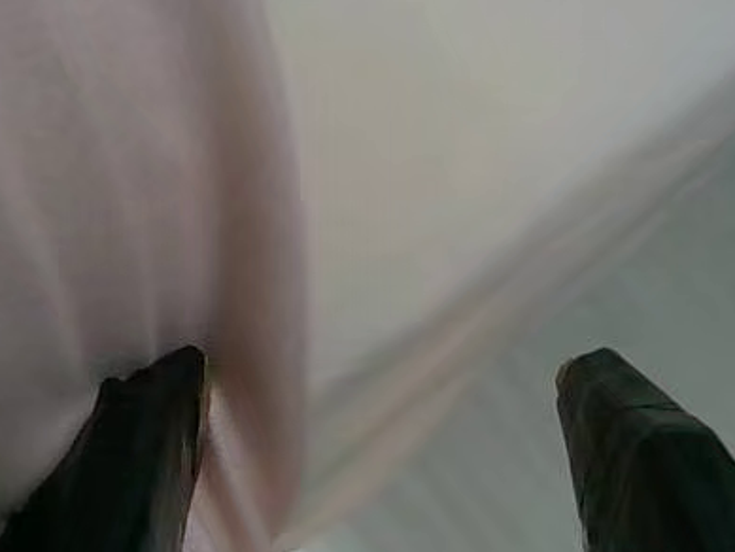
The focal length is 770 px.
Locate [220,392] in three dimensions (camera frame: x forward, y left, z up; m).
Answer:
(0.104, 0.020, -0.016)

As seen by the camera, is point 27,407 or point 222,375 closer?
point 27,407

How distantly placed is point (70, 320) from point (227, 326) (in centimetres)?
2.6

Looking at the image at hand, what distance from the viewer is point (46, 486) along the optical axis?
0.068 m

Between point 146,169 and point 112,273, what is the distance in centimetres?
1.2

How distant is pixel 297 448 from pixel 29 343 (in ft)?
0.198

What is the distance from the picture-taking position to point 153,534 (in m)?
0.071

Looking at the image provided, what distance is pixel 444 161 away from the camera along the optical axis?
0.222 m

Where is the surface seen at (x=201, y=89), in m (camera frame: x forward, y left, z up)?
(0.087, 0.019, 0.021)

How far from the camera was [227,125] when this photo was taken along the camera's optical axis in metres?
0.091

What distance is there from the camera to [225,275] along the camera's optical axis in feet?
0.318

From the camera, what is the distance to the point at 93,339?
0.080m

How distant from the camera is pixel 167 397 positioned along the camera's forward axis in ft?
0.246

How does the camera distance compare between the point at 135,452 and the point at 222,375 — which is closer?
the point at 135,452

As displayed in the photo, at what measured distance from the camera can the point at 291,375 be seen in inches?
4.48

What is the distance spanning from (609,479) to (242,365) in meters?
0.048

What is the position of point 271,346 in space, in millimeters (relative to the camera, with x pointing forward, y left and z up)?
(108, 14, -10)

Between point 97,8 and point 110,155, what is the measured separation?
1.5 centimetres

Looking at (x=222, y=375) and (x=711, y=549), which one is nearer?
(x=711, y=549)

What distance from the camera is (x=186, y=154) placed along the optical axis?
8.7cm
